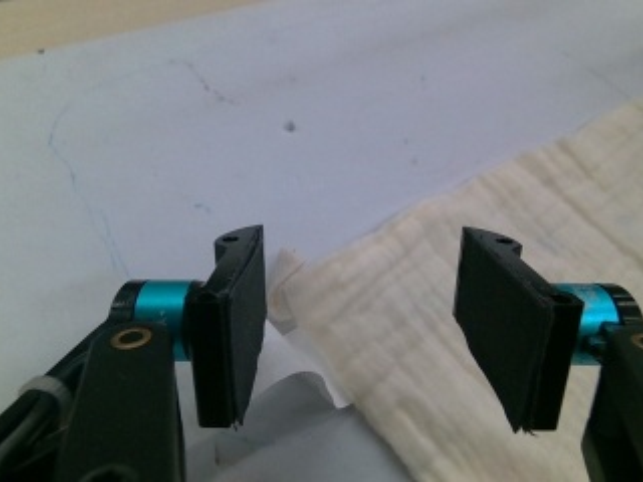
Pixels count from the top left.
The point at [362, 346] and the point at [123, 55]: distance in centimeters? roughly 17.9 centimetres
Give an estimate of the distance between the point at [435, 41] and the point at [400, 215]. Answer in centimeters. roughly 13.5 centimetres
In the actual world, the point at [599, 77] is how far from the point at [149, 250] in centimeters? roughly 27.4 centimetres
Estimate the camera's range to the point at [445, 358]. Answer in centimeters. roughly 15.3 centimetres
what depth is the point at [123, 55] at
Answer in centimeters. roughly 21.0 centimetres
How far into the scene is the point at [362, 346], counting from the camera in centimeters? roughly 15.1 centimetres
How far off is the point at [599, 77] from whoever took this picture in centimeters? roughly 26.4 centimetres
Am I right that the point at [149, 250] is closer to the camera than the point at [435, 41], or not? yep
